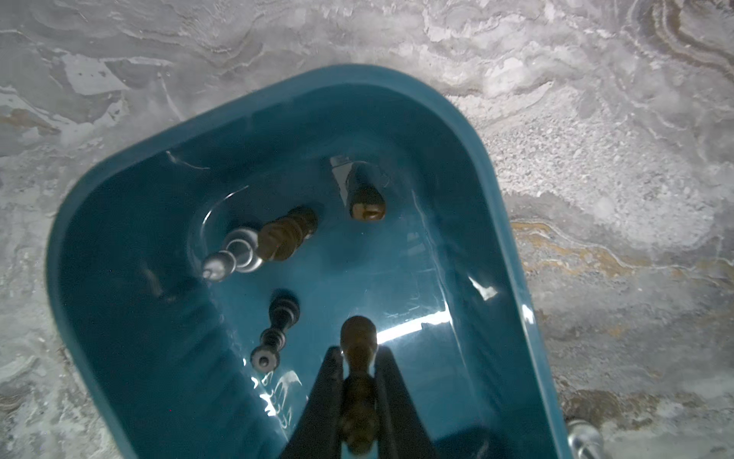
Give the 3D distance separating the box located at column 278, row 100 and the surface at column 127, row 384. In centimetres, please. approx. 12.1 cm
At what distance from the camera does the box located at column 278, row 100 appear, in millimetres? approx. 80 mm
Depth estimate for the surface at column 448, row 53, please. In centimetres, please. approx. 13.8 cm
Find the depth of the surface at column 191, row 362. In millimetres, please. approx. 133 mm
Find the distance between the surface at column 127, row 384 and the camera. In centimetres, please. approx. 10.3 cm
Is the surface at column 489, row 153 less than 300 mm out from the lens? yes
